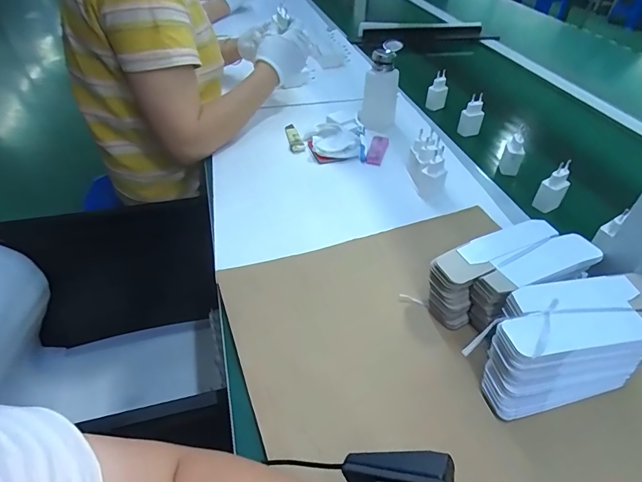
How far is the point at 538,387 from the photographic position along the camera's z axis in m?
0.353

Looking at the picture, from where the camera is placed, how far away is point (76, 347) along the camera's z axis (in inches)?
35.34

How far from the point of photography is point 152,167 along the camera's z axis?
76.2 cm

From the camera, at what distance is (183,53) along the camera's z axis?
575mm

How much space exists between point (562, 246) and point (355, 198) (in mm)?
353

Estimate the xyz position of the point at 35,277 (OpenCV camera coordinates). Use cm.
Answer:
(-48.4, 6.2, 71.1)

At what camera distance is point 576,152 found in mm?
1906

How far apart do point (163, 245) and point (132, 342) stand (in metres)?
0.296

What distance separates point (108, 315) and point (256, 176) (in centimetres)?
45.5

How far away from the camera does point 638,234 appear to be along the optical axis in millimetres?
391

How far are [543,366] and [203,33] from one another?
0.710m

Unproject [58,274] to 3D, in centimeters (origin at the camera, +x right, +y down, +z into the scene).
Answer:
(-49.5, 6.4, 78.7)

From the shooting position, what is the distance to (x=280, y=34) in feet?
2.546

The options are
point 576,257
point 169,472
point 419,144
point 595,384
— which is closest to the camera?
point 169,472

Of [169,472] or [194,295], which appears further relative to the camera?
[194,295]

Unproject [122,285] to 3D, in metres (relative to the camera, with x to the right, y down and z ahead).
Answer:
(-0.395, 0.089, 0.828)

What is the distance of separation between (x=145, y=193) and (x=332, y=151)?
14.95 inches

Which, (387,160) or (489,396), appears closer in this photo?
(489,396)

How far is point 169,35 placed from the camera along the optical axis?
0.565 metres

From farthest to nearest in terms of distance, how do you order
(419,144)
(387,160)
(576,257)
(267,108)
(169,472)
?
(267,108) > (387,160) > (419,144) > (576,257) > (169,472)

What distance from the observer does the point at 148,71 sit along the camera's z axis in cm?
58.9

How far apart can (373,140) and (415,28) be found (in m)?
0.721

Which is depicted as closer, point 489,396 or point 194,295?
point 489,396
